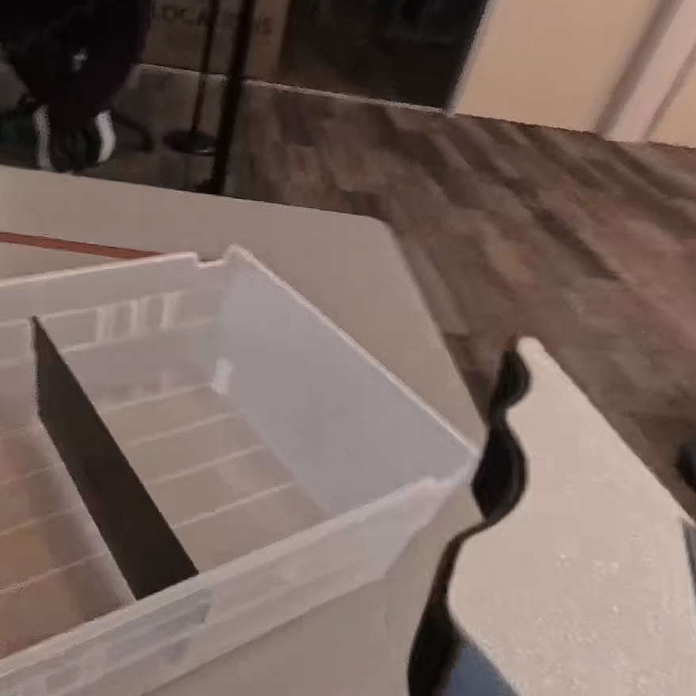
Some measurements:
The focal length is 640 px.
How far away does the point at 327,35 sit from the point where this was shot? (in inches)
151.1
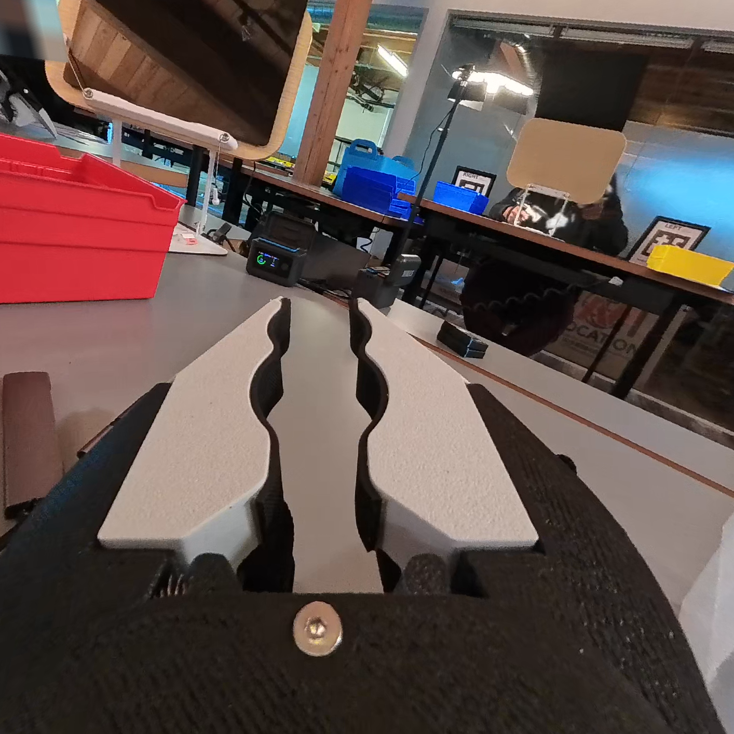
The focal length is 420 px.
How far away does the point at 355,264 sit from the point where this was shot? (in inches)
27.9
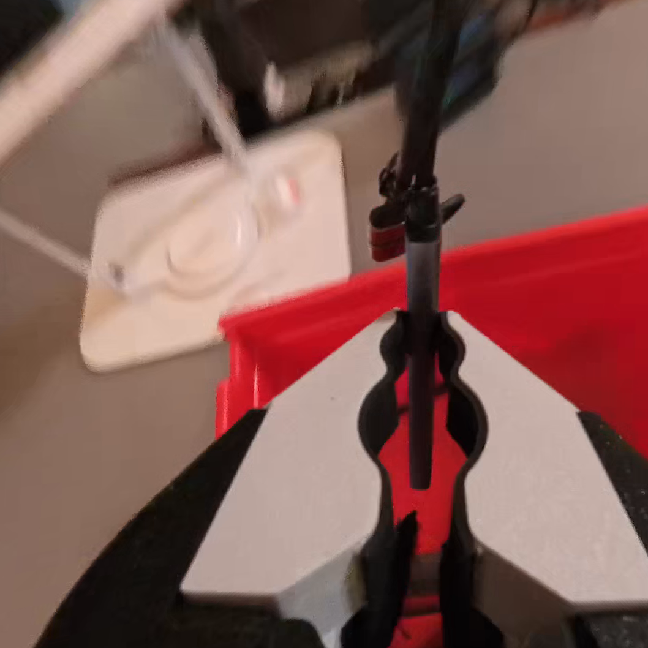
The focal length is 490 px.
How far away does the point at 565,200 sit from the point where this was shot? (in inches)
12.7
